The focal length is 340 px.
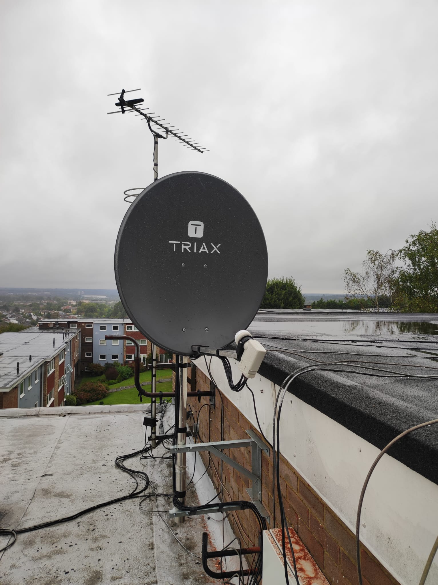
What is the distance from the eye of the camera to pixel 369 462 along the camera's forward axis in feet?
2.95

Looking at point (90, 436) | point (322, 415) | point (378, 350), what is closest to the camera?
point (322, 415)

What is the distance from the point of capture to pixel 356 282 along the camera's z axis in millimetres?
21812

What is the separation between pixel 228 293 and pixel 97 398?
41114 millimetres

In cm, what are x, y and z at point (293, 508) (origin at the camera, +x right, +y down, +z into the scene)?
(33, 96, 153)

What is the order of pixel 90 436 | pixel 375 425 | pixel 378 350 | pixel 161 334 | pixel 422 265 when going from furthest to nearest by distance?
pixel 422 265 > pixel 90 436 > pixel 378 350 > pixel 161 334 > pixel 375 425

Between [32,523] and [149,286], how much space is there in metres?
2.62

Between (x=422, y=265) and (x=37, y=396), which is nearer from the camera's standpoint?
(x=422, y=265)

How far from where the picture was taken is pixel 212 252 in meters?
1.91

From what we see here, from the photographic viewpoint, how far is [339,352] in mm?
2100

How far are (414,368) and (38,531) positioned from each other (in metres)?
3.15

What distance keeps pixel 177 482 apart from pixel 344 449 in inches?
68.6

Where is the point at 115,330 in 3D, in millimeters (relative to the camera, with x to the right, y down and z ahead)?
(-13047, 4828, 43188)

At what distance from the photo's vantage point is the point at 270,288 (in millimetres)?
21641

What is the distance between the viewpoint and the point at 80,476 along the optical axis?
12.3 ft

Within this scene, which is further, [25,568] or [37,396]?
[37,396]

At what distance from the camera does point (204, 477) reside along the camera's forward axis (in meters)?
3.76

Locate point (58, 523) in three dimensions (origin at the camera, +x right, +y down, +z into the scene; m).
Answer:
(-1.37, 1.97, 2.94)

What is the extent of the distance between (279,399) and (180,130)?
4.23 meters

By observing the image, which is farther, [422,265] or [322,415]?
[422,265]

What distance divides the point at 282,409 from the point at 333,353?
0.71 m

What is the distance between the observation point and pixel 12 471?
3844 mm

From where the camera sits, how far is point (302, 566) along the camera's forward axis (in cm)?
125
